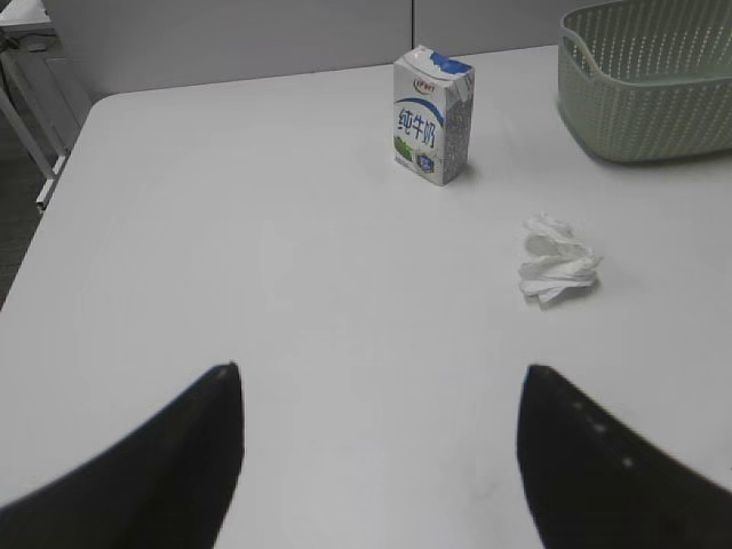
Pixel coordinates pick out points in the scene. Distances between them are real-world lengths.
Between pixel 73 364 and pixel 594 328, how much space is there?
1.213 feet

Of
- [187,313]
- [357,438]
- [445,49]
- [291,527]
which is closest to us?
[291,527]

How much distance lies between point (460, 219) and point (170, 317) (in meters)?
0.248

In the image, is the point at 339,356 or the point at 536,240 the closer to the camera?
the point at 339,356

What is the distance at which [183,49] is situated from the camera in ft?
2.114

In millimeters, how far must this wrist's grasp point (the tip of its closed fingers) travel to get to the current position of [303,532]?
233

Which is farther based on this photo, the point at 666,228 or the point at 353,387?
the point at 666,228

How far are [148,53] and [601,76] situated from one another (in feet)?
1.580

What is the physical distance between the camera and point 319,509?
0.324 meters

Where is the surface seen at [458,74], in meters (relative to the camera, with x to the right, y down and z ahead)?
(0.073, -0.144, 0.450)

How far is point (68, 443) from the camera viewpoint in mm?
364

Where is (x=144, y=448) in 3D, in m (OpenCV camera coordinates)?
(-0.033, 0.029, 0.084)

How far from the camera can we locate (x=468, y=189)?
20.04 inches

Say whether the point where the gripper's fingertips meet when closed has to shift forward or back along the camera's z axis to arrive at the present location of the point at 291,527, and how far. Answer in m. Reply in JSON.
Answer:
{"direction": "forward", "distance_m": 0.198}

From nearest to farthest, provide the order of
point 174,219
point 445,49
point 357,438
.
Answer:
point 357,438, point 174,219, point 445,49

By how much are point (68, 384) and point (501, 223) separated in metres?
0.351

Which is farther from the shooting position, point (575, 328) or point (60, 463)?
point (575, 328)

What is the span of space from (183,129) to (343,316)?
12.76 inches

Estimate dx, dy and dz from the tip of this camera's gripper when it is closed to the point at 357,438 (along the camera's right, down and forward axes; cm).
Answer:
(-0.8, 8.2, 23.1)

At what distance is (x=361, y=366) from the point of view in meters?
0.387

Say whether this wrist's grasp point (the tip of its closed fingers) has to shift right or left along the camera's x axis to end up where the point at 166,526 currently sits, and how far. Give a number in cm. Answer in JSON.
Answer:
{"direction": "left", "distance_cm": 3.1}

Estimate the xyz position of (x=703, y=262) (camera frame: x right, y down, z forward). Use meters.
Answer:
(0.255, 0.005, 0.428)

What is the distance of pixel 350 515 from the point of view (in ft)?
1.050

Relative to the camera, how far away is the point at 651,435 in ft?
1.110

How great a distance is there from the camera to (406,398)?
1.206 ft

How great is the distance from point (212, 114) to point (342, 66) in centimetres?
16.7

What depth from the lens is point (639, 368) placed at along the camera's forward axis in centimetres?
37.0
